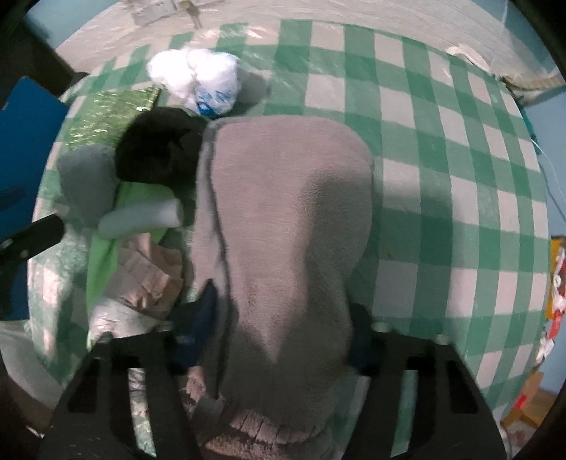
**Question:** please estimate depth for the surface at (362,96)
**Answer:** The camera is 5.4 in from the surface at (362,96).

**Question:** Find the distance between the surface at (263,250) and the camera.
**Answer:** The camera is 4.2 in from the surface at (263,250).

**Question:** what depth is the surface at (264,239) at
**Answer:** 4.2 in from the camera.

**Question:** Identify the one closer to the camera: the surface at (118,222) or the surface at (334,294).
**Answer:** The surface at (334,294) is in front.

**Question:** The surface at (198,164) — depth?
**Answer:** Around 4.6 in.

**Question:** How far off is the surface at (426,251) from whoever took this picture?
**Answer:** Approximately 4.6 in.

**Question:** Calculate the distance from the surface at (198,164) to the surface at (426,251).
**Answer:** Roughly 6.0 in.

